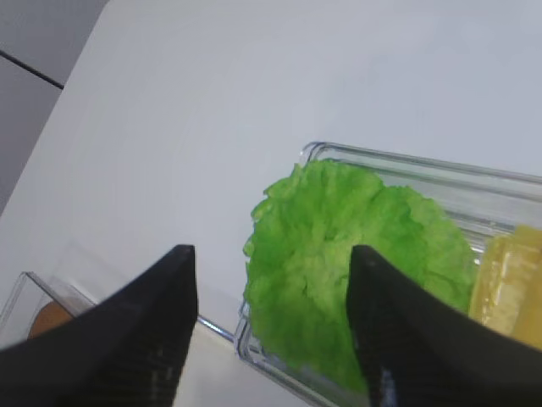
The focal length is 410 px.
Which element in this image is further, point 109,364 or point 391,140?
point 391,140

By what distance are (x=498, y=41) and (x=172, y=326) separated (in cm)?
29.8

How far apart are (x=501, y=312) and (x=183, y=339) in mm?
164

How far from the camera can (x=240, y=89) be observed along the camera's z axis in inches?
16.69

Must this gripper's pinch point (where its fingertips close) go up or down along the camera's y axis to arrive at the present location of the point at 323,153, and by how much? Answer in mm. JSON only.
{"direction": "up", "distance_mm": 48}

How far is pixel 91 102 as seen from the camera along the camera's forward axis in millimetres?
586

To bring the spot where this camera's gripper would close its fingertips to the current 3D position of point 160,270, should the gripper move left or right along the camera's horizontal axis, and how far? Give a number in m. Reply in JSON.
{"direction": "left", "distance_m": 0.027}

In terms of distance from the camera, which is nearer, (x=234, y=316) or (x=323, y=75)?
(x=234, y=316)

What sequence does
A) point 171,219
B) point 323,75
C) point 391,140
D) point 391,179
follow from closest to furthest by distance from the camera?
point 391,179 < point 391,140 < point 323,75 < point 171,219

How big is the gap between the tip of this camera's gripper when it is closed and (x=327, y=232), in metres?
0.126

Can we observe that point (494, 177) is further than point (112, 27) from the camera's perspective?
No

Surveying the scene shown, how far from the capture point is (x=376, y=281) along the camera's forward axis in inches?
3.70

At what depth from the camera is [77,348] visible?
0.065 meters

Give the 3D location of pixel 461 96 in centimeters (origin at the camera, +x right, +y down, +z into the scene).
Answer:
(13.2, -6.6, 29.3)

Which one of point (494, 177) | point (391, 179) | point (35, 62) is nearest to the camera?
point (494, 177)

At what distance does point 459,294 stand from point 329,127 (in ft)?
0.565

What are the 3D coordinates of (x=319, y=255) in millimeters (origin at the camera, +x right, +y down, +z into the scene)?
(28, 38, 245)

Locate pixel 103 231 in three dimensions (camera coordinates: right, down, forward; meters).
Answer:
(-0.190, 0.046, 0.465)

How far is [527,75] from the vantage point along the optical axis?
0.272 meters

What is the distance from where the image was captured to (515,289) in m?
0.201

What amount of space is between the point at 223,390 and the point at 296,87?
0.260 m

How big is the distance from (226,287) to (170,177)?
0.148 metres

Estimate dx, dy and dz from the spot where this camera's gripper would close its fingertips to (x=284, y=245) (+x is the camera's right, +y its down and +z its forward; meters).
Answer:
(0.006, 0.005, 0.105)

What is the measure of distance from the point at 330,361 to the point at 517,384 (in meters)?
0.186

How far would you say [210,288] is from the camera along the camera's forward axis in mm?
354

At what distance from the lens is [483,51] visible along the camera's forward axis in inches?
11.62

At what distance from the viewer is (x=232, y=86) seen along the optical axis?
17.02 inches
